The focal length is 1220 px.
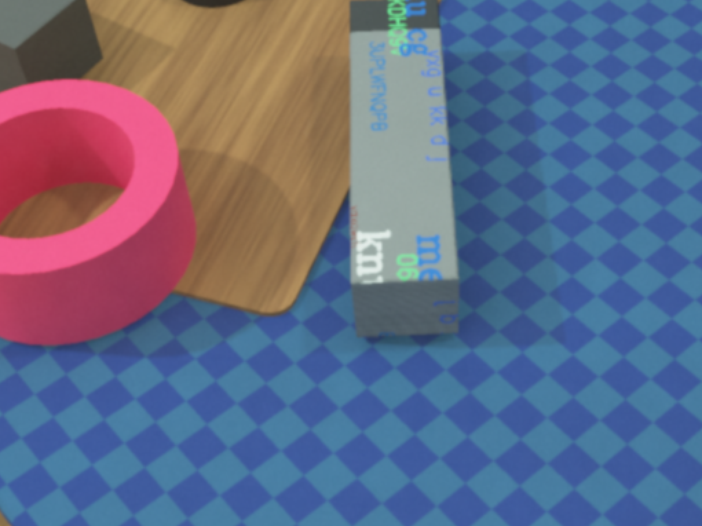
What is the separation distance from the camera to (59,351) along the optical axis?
52.4 cm

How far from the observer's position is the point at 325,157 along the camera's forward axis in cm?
58.3

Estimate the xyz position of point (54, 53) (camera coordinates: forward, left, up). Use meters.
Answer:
(0.604, 0.144, 0.102)

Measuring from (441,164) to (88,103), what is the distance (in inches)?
6.23

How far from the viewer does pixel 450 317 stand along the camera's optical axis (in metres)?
0.503

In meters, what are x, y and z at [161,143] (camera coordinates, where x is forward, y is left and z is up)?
(0.527, 0.081, 0.051)

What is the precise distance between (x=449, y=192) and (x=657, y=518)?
158 millimetres

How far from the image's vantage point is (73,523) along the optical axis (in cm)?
47.1

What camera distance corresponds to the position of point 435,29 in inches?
22.78

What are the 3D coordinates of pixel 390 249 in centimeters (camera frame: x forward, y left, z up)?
(49.4, -1.6, 0.5)

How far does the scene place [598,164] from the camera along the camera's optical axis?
573mm

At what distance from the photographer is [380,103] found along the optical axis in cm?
54.9

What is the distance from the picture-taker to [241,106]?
1.998 feet

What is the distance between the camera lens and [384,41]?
57.5 cm
